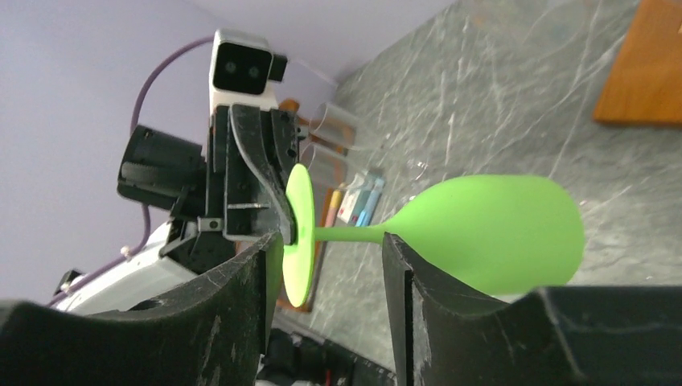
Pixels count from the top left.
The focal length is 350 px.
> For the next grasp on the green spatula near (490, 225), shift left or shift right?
right
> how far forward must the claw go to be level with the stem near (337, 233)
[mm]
24mm
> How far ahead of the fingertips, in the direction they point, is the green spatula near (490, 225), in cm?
3.0cm
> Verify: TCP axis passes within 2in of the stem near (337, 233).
yes
